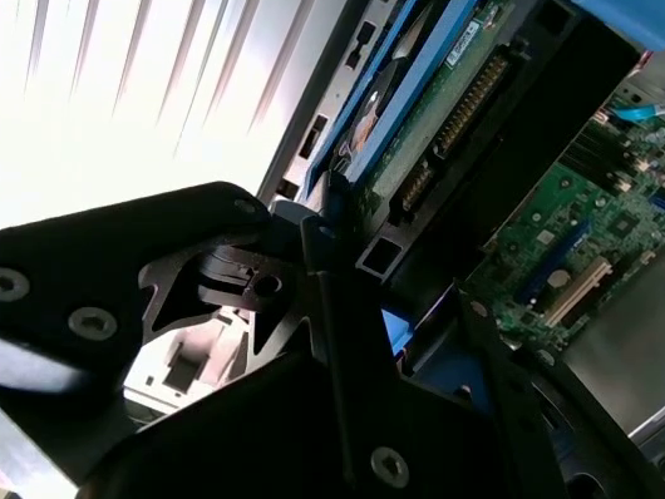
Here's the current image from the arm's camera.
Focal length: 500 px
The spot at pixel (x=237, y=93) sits 44.0 cm from the camera.
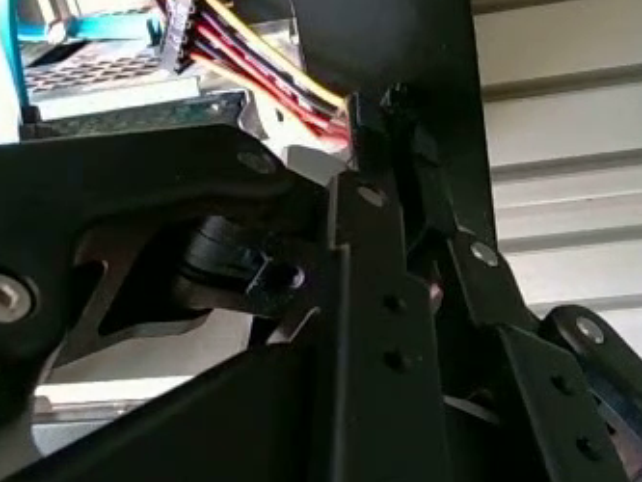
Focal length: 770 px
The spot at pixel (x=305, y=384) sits 8.6 cm from the camera.
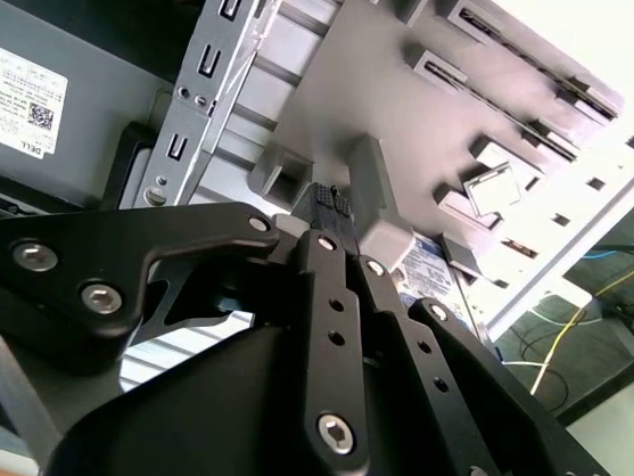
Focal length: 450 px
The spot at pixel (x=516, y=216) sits 39.5 cm from the camera.
